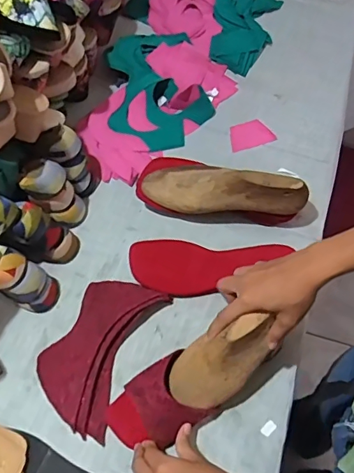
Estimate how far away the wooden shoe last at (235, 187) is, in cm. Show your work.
Edges: (140, 188), (309, 190)
Actual span: about 24.7 cm
Span in pixels = sqrt((309 - 140)^2 + (190 - 188)^2) = 169 px
Focal length: about 460 px
Depth = focal length * actual span / span in pixels = 460 * 24.7 / 169 = 67.2 cm
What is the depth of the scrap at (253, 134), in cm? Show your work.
Edges: (231, 148), (275, 135)
Actual span: about 8.2 cm
Span in pixels = sqrt((275 - 231)^2 + (148 - 135)^2) = 46 px
Depth = focal length * actual span / span in pixels = 460 * 8.2 / 46 = 82.0 cm
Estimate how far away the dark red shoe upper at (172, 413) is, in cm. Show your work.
Edges: (135, 376), (174, 443)
Actual span: about 9.5 cm
Span in pixels = sqrt((174 - 135)^2 + (443 - 376)^2) = 78 px
Depth = focal length * actual span / span in pixels = 460 * 9.5 / 78 = 56.0 cm
